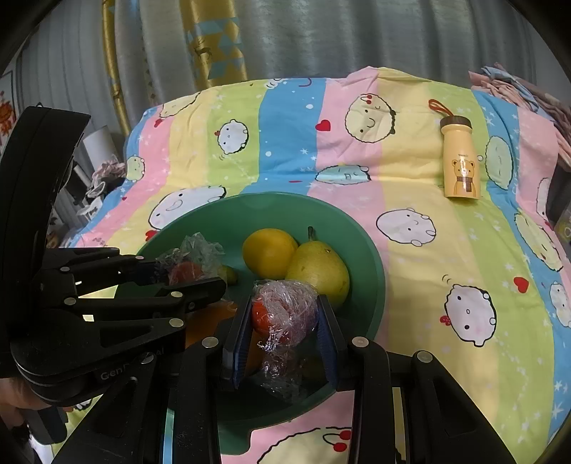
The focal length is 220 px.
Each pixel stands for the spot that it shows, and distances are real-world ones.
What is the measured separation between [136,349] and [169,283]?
8.0 cm

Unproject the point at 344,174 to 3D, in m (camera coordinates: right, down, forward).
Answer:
(0.118, -0.135, 0.399)

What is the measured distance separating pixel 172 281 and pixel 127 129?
117.2 cm

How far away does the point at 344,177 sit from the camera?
402 mm

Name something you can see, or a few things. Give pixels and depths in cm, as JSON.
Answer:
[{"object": "striped cartoon-print sheet", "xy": [446, 268], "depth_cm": 19.4}]

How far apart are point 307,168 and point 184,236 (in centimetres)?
28.2

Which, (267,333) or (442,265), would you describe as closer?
(267,333)

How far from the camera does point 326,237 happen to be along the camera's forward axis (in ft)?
0.65

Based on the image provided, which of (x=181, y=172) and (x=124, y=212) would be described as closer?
(x=124, y=212)

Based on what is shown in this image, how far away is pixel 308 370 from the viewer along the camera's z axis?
139 mm

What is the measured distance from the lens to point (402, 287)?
19.3 cm

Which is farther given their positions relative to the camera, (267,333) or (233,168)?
(233,168)

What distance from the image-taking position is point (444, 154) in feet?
0.91

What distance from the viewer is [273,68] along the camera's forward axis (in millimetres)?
610

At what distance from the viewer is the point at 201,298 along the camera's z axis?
129mm

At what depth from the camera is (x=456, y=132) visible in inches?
9.47

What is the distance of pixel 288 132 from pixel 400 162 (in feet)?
0.72

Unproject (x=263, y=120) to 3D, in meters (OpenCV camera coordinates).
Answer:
(-0.040, -0.243, 0.386)
